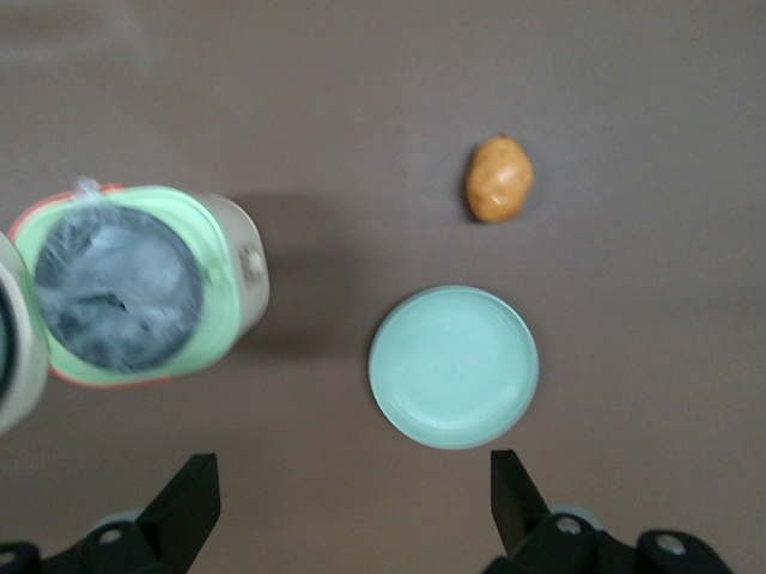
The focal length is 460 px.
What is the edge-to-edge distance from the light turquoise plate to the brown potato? 8 cm
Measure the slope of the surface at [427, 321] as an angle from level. 8 degrees
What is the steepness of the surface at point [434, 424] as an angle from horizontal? 15 degrees
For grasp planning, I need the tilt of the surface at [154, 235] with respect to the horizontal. 6 degrees
